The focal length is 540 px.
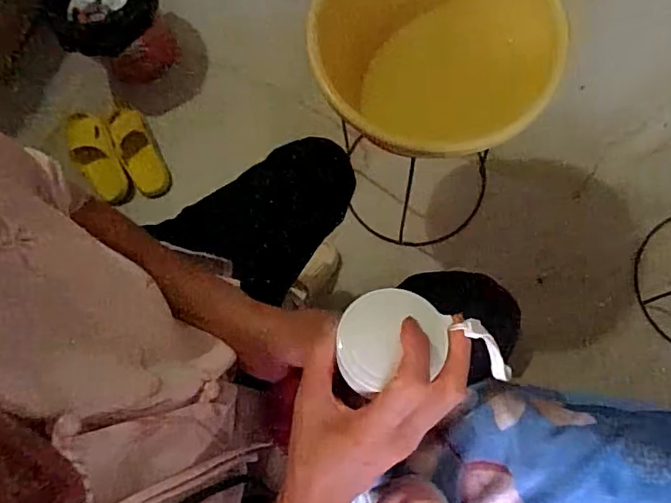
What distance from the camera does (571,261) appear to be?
1276 mm

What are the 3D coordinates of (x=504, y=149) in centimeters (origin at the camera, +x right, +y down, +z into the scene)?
(42.9, -25.4, 134.4)

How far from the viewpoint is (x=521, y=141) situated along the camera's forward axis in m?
1.34

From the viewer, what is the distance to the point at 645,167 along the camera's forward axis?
1.23m

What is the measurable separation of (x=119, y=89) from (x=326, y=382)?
1.30m

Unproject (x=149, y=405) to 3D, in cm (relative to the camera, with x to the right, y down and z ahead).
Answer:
(-10.6, 8.9, 31.3)

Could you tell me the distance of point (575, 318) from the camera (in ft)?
4.06

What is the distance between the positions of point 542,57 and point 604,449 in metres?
0.64

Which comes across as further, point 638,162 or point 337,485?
point 638,162

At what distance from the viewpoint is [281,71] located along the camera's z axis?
60.35 inches

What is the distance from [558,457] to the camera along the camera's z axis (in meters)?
0.60

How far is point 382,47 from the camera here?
0.98 meters

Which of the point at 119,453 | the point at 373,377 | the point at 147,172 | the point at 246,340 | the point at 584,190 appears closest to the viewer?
the point at 119,453

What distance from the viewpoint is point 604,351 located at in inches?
46.68

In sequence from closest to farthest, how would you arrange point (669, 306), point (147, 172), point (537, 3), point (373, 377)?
point (373, 377)
point (537, 3)
point (669, 306)
point (147, 172)

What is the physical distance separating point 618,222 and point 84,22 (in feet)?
4.39

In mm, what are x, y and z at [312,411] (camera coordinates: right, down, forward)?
(-15, 106, 354)

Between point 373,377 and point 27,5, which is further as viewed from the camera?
point 27,5

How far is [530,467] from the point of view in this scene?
600 millimetres

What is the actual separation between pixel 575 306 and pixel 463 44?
677 mm

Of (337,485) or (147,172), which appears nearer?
(337,485)

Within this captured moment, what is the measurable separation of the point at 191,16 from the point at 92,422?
1.52 metres

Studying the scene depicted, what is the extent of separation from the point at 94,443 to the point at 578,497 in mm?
531
